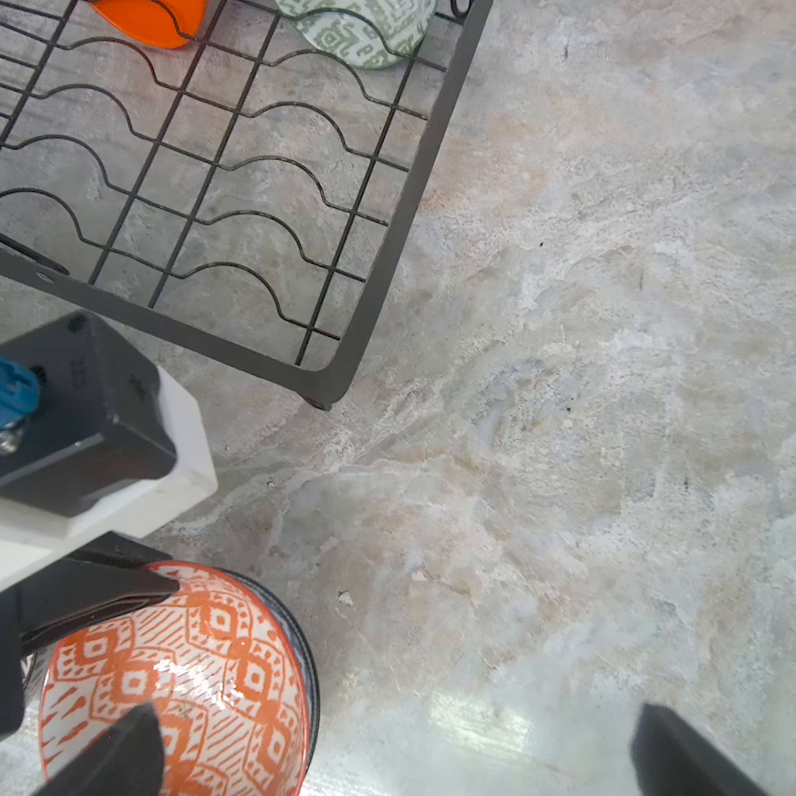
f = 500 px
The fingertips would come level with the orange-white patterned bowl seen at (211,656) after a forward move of 0.091 meters.
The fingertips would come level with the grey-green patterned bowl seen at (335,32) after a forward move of 0.336 meters.
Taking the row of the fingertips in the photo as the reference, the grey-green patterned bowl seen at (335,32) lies above it.
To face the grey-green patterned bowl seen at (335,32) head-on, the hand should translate 0.036 meters to the left and 0.166 meters up.
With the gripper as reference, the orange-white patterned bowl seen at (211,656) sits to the left.
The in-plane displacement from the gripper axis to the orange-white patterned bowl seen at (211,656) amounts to 0.078 meters to the left and 0.081 meters down.
